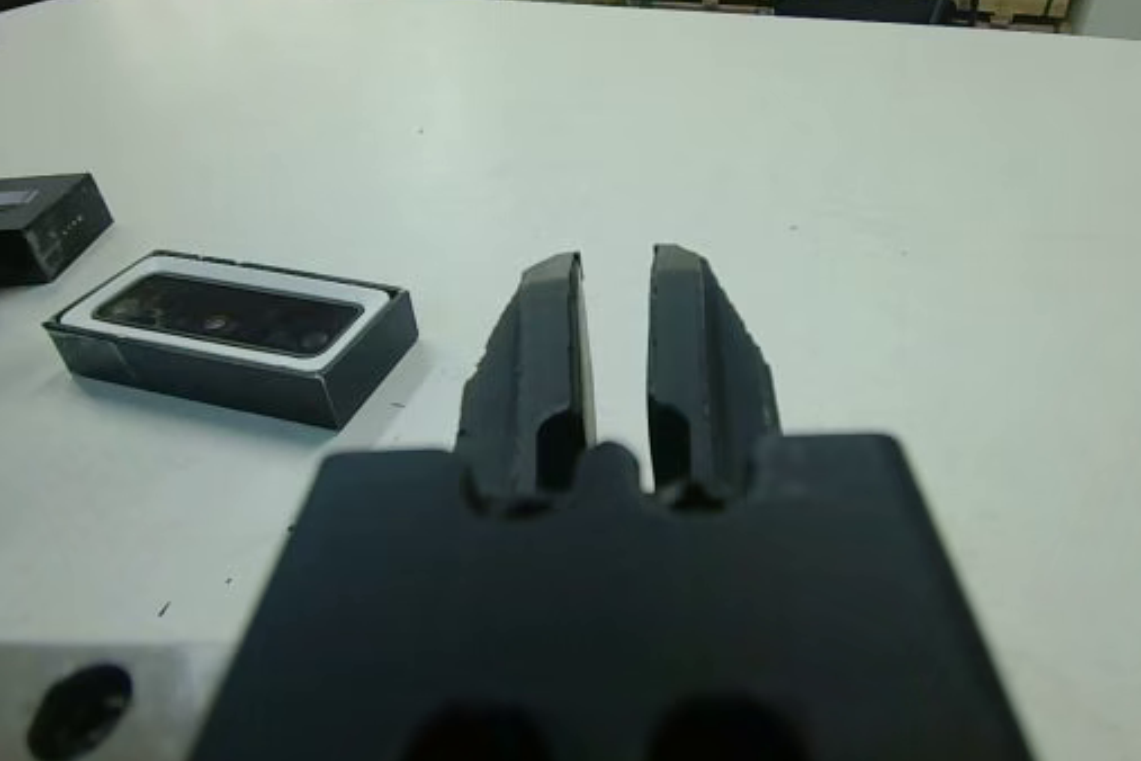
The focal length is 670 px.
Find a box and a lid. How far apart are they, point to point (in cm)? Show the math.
Box: pixel (244, 361), depth ≈ 19.7 cm
Lid: pixel (16, 224), depth ≈ 26.2 cm
Difference in the image plane ≈ 13.8 cm
Depth difference = 26.2 - 19.7 = 6.5 cm
Total distance = sqrt(difference in the image plane^2 + depth difference^2) = sqrt(13.8^2 + 6.5^2) = 15.3 cm
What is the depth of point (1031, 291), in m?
0.264
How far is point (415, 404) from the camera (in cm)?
21.3
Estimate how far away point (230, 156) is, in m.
0.375
